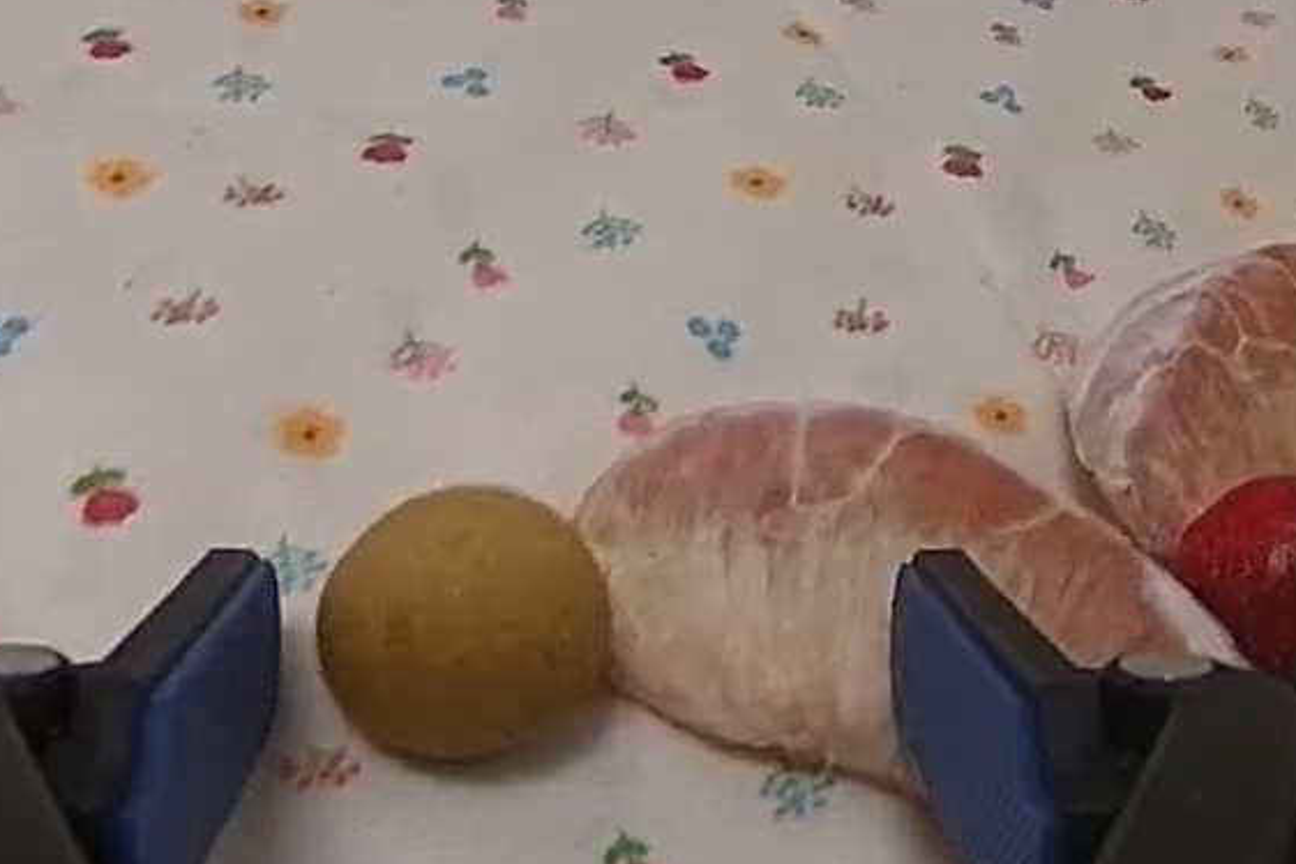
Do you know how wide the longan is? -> 0.028 m.
